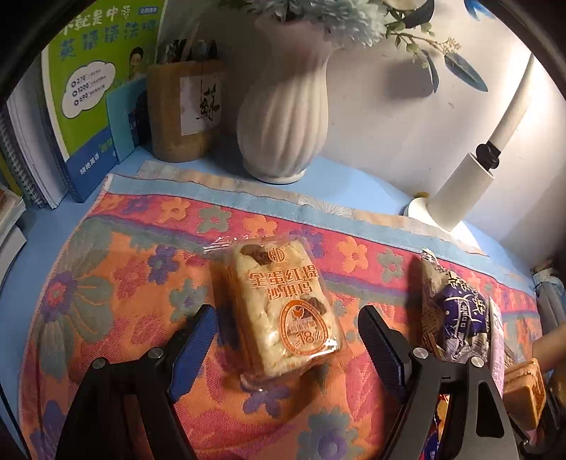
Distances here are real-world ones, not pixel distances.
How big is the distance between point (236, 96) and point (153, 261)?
0.214m

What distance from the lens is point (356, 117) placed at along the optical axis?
22.7cm

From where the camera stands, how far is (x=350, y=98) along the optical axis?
0.209 metres

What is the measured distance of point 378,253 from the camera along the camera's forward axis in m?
0.175

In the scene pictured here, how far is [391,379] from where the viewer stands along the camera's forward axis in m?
0.065

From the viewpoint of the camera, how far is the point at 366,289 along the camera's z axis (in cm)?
15.8

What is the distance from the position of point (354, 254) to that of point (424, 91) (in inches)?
8.97

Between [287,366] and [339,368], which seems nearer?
[287,366]

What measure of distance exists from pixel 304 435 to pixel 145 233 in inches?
7.07

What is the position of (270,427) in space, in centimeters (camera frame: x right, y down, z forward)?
(-0.8, 10.2, 9.4)

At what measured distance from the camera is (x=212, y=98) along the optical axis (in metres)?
0.187

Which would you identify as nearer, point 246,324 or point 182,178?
point 246,324

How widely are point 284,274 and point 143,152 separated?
0.263 metres

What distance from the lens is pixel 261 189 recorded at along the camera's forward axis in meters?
0.213

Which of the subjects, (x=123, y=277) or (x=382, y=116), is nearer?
(x=123, y=277)

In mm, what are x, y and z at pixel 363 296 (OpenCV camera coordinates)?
(60, 35, 155)

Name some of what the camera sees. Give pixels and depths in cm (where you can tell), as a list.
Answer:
- clear-wrapped pale rice-cake pack (279, 308)
- white vase (283, 117): 16.1 cm
- floral cloth (134, 283): 12.4 cm
- brown pen holder (180, 110): 17.4 cm

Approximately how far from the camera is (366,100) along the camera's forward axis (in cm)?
20.5
